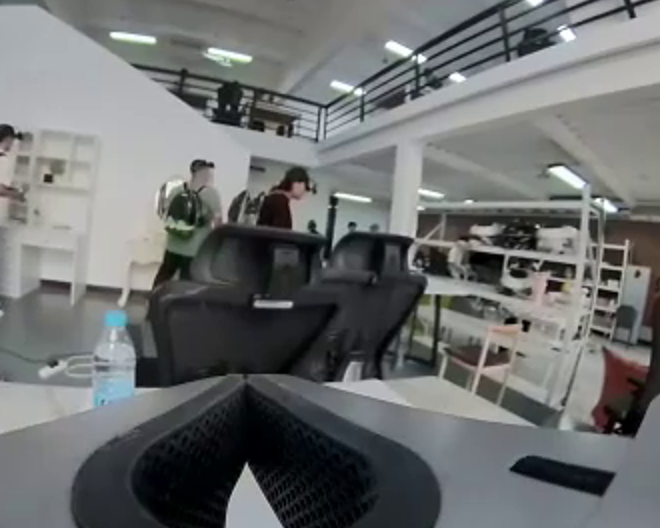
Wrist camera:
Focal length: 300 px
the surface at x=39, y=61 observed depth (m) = 1.9
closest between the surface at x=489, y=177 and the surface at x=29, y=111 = surface at x=29, y=111
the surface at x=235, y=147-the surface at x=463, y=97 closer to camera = surface at x=463, y=97
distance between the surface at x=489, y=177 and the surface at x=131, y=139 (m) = 5.7
